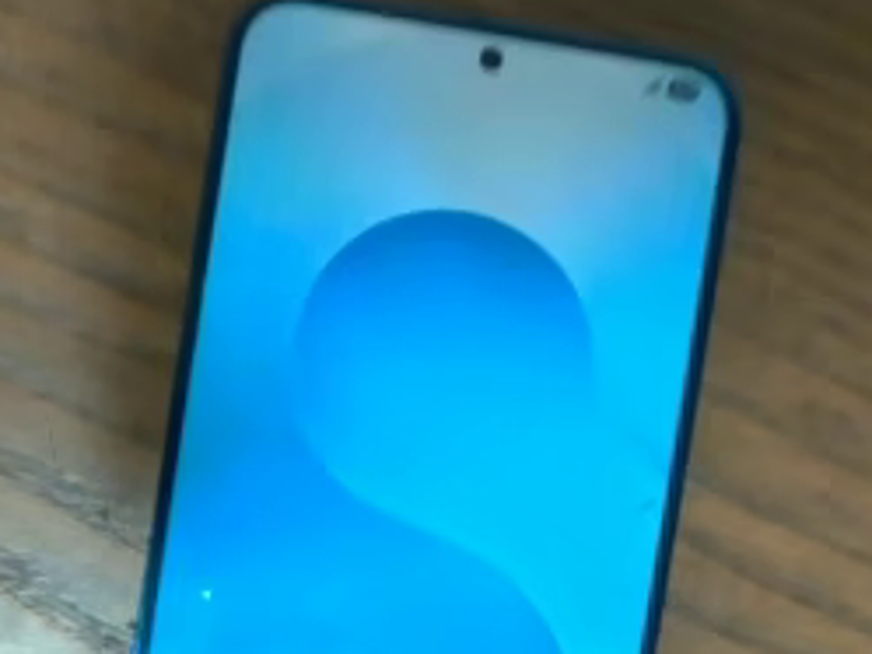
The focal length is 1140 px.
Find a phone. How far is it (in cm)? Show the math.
Pixel: (471, 169)
Endpoints: (168, 461), (669, 539)
Size in the image = sqrt((669 - 168)**2 + (539 - 461)**2) = 507 px
Actual size ~ 7.0 cm
Distance = focal length * actual size / size in the image = 1140 * 7.0 / 507 = 15.7 cm
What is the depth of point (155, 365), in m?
0.170
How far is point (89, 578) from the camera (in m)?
0.170
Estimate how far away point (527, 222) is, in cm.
15.2
